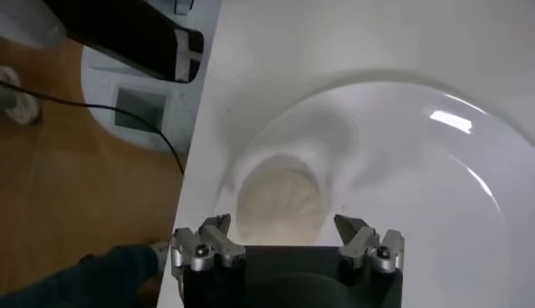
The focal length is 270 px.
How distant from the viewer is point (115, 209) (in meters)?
1.125

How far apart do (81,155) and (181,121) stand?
623 millimetres

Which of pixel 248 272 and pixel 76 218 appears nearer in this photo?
pixel 248 272

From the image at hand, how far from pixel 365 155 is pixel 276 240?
12.0cm

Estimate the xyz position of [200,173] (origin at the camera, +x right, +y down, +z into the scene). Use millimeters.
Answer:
(-74, 20, 293)

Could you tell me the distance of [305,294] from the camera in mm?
128

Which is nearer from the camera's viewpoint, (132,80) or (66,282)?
(66,282)

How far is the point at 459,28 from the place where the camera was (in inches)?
10.75

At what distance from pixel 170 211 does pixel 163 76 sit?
0.540m

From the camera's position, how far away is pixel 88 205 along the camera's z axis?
3.747 ft

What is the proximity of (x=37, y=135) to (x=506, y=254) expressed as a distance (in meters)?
1.568

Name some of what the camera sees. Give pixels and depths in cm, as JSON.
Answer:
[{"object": "plate", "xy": [418, 168], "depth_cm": 26.0}, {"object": "baozi", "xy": [280, 200], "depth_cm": 22.5}]

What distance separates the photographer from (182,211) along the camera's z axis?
291 mm

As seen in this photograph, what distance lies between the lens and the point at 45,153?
118.1 cm

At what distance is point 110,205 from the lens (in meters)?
1.129

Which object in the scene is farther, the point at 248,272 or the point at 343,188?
the point at 343,188

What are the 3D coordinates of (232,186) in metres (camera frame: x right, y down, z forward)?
(-0.036, 0.030, 0.261)

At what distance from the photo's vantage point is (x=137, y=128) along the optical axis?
883 mm
